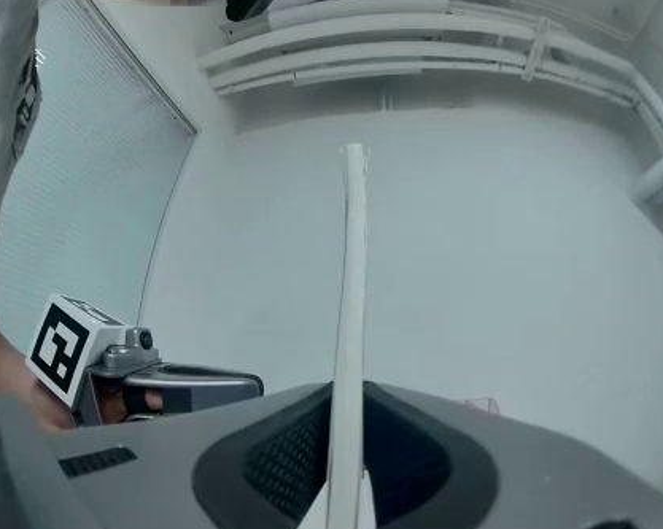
[INFO] camera-to-surface at column 414, row 175 distance: 106.8 cm.
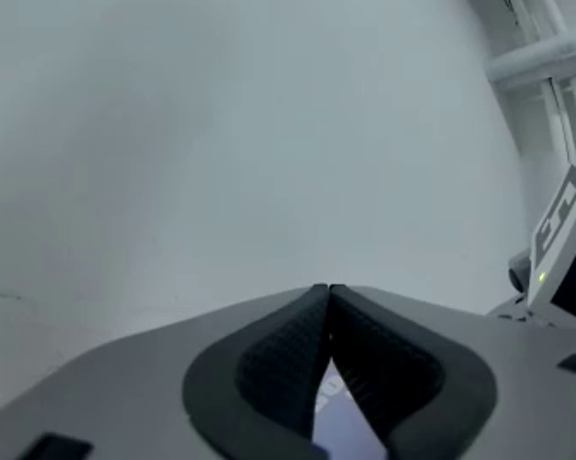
[INFO] camera-to-surface at column 271, row 171 distance: 43.8 cm.
